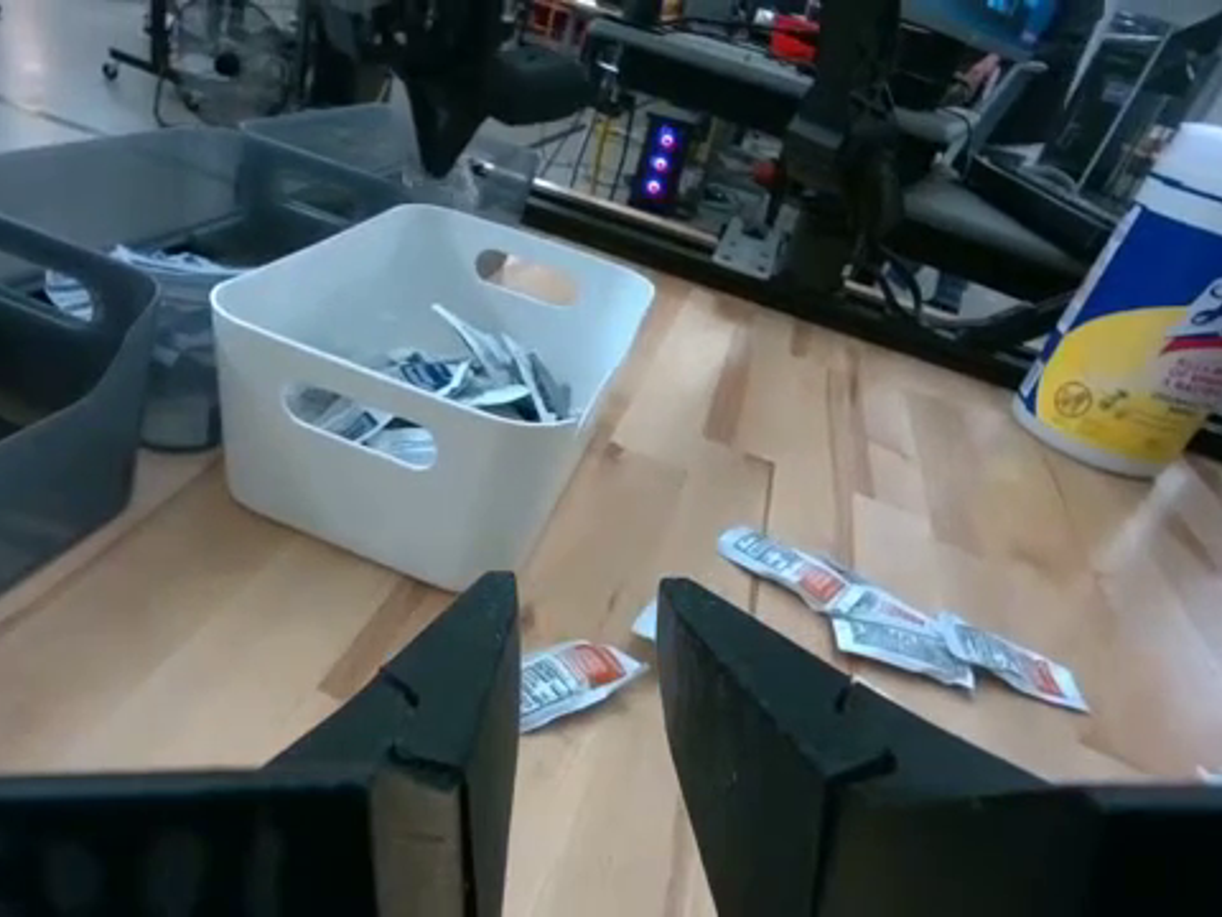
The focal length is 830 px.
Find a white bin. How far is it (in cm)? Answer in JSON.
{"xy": [444, 520], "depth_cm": 28.0}
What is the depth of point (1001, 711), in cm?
31.5
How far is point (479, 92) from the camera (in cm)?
44.4
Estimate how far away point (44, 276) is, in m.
0.352
